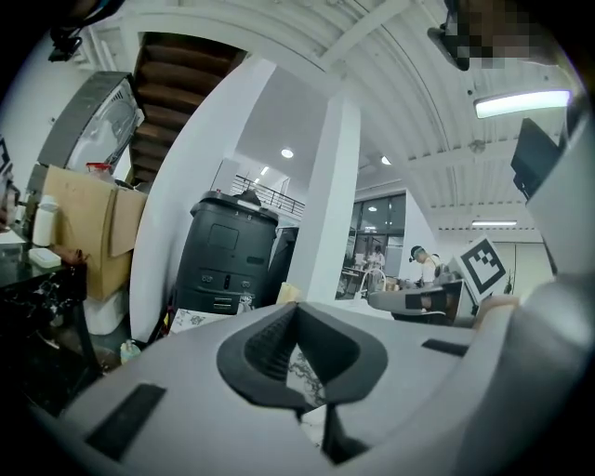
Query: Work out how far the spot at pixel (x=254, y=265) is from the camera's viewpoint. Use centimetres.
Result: 83.0 centimetres
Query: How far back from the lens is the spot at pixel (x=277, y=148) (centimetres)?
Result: 503.6 centimetres
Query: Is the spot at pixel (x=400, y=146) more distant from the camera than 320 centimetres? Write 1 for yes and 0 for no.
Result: 0
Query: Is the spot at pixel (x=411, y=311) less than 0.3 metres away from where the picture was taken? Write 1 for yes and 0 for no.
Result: 1
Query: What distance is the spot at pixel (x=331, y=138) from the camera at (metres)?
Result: 0.853 metres
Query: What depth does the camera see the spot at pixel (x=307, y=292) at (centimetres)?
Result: 66.1 centimetres
